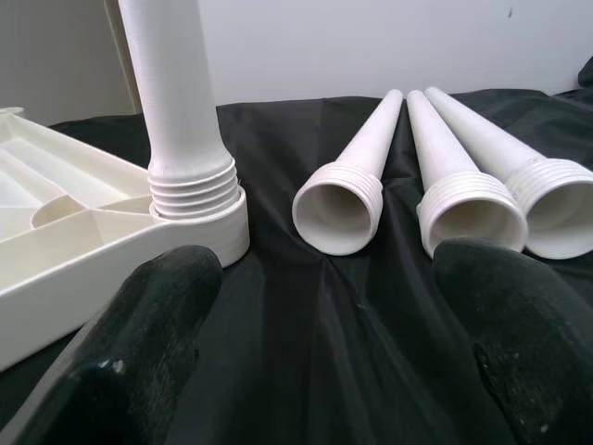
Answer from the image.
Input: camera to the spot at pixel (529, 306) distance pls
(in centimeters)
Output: 6.5 cm from the camera.
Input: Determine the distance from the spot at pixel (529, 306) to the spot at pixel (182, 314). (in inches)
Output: Just about 2.5 in.
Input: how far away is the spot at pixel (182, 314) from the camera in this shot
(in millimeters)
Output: The spot at pixel (182, 314) sits about 75 mm away.
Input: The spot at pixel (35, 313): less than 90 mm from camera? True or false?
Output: false
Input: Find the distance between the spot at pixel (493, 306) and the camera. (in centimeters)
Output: 7.5 cm or so.
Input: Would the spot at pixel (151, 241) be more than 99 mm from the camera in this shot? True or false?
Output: true
